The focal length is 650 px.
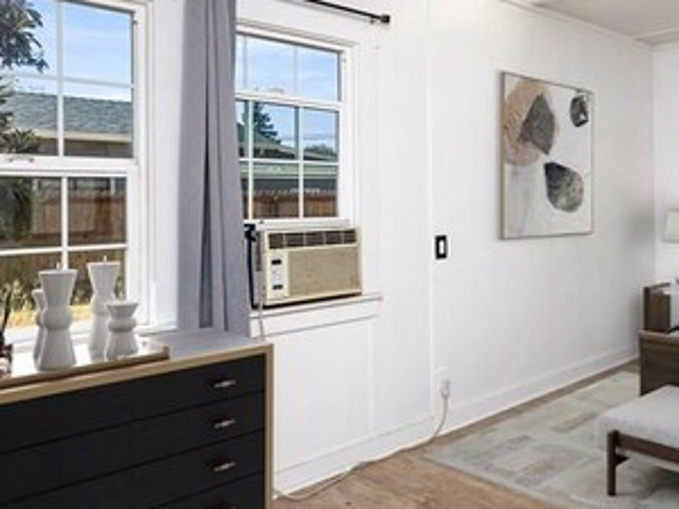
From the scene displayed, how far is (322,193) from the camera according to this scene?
3464mm

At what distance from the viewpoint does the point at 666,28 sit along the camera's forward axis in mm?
4574

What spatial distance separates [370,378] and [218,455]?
1.27m

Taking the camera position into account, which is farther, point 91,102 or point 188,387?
point 91,102

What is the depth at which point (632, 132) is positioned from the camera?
4.99 metres

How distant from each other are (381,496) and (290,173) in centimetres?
160

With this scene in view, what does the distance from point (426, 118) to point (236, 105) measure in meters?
1.11

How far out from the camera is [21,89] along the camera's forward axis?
8.77 feet

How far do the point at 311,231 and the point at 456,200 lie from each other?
3.30ft

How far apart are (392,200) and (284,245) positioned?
700 millimetres

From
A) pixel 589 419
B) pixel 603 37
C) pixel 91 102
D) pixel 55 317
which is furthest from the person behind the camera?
pixel 603 37

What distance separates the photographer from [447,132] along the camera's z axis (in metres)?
3.77

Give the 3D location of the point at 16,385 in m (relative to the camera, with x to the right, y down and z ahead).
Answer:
(-0.84, 0.35, 2.06)

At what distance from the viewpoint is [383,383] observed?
358 centimetres

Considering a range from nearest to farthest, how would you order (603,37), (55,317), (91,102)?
(55,317) → (91,102) → (603,37)

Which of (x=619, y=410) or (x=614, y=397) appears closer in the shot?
(x=619, y=410)

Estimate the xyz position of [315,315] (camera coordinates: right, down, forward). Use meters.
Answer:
(-0.09, 0.29, 3.29)

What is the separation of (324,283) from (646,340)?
5.61ft

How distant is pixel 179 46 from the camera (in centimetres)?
290

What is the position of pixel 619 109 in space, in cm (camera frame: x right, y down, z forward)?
(225, -117, 485)

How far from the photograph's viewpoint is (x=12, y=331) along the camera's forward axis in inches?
107

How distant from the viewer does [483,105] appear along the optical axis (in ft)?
12.9

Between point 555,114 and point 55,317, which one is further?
point 555,114
